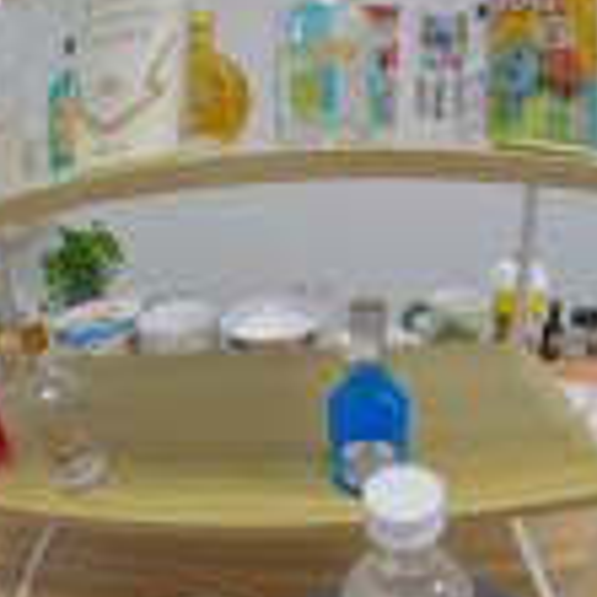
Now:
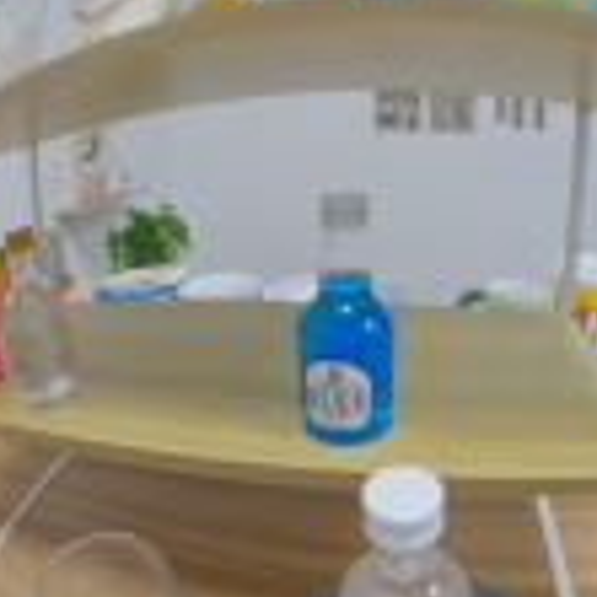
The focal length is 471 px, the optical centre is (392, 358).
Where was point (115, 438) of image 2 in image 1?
[169, 515]
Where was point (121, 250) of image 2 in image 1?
[55, 272]
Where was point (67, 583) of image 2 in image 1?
out of view
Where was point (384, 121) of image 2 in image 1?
hidden
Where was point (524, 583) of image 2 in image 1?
[503, 572]
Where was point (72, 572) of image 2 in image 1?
out of view
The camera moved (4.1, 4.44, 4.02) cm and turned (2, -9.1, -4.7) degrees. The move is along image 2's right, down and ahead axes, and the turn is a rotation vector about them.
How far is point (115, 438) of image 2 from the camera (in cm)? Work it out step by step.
In image 1: (169, 515)
Lens distortion: too large to triangulate
Depth ~ 18.8 cm
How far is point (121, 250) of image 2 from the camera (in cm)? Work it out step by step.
In image 1: (55, 272)
Lens distortion: too large to triangulate
Depth ~ 126.5 cm
